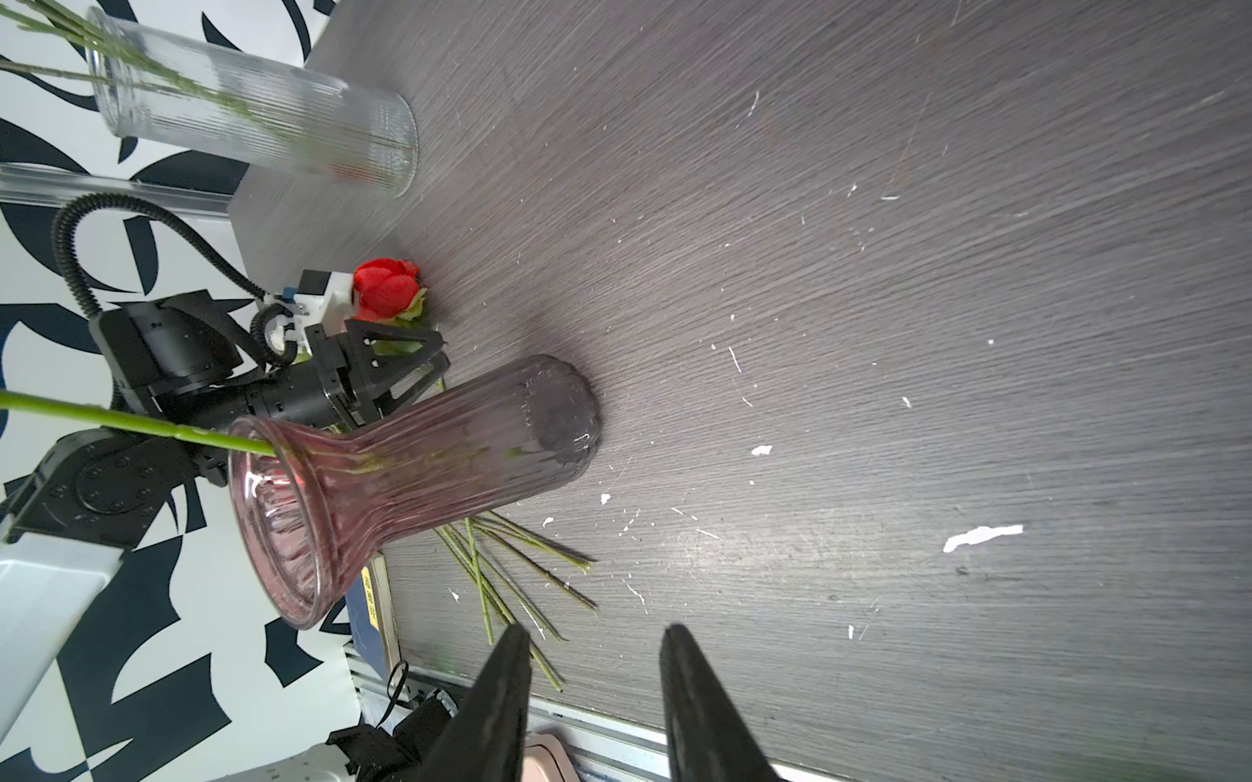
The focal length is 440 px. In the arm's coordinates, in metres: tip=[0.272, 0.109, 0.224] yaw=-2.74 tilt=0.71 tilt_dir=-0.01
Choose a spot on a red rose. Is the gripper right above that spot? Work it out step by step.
Red rose: pixel (387, 290)
Going straight down, the gripper lands at: (814, 424)
Error right in the image: about -0.387 m
Error up in the image: about 0.076 m
Image right, in the arm's axes = (cos(yaw), sin(yaw)) = (cos(-2.74), sin(-2.74)) = (-0.920, -0.391)
Image up, in the arm's axes = (-sin(yaw), cos(yaw)) = (0.391, -0.920)
Move = error right * image right + error up * image up = -0.387 * (-0.920, -0.391) + 0.076 * (0.391, -0.920) = (0.386, 0.081) m
Target = tip + move = (0.272, 0.109) + (0.386, 0.081) = (0.658, 0.190) m
Length of the move = sqrt(0.386^2 + 0.081^2) = 0.394 m
Lined up (within 0.02 m)? 0.394 >= 0.02, so no
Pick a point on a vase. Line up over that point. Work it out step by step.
Vase: pixel (419, 460)
Going straight down, the gripper lands at: (814, 424)
Error right in the image: about -0.161 m
Error up in the image: about -0.010 m
Image right, in the arm's axes = (cos(yaw), sin(yaw)) = (cos(-2.74), sin(-2.74)) = (-0.920, -0.391)
Image up, in the arm's axes = (-sin(yaw), cos(yaw)) = (0.391, -0.920)
Move = error right * image right + error up * image up = -0.161 * (-0.920, -0.391) + (-0.010) * (0.391, -0.920) = (0.144, 0.072) m
Target = tip + move = (0.272, 0.109) + (0.144, 0.072) = (0.416, 0.181) m
Length of the move = sqrt(0.144^2 + 0.072^2) = 0.161 m
Lined up already (within 0.02 m)? 0.161 >= 0.02, so no
